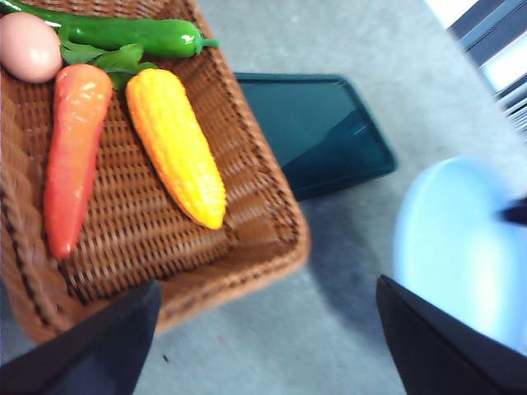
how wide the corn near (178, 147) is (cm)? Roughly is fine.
about 5 centimetres
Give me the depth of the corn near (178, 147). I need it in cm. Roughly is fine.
about 28 centimetres
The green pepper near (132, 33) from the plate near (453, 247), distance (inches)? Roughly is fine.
about 13 inches
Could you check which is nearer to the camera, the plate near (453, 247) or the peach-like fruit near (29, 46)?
the peach-like fruit
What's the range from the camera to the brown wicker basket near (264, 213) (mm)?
about 310 millimetres
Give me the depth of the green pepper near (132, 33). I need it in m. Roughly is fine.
about 0.32 metres
